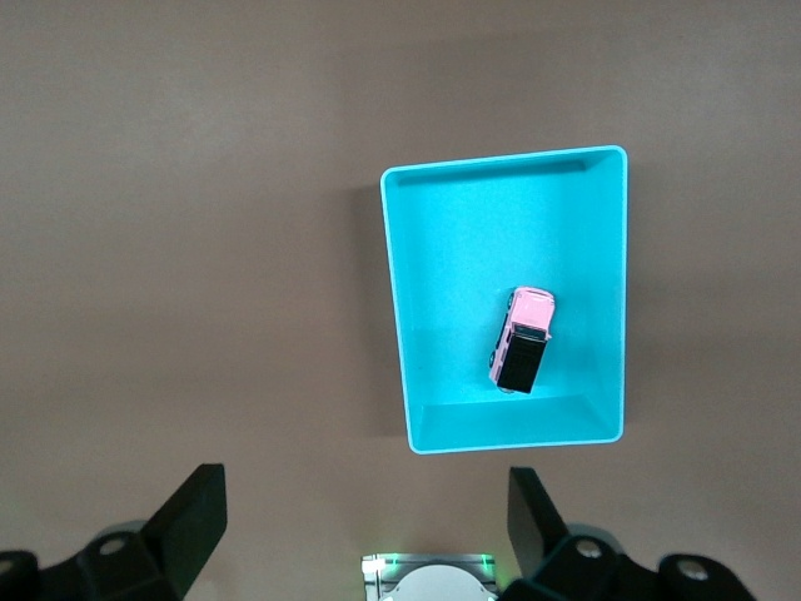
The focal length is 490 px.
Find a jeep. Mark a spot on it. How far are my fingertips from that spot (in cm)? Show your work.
Where the fingertips would meet: at (371, 479), depth ≈ 16.4 cm
Jeep: at (523, 341), depth ≈ 55.9 cm
Forward = object depth - fingertip depth = 55.9 - 16.4 = 39.5 cm
Right of the fingertips ≈ 15.0 cm
Down from the fingertips ≈ -1.5 cm
Distance = √(forward² + right² + down²) = √(39.5² + 15.0² + (-1.5)²) = 42.3 cm
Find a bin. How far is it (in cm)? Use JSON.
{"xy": [398, 314], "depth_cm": 50.8}
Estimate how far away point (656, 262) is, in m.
0.580
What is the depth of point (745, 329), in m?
0.594
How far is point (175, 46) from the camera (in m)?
0.548
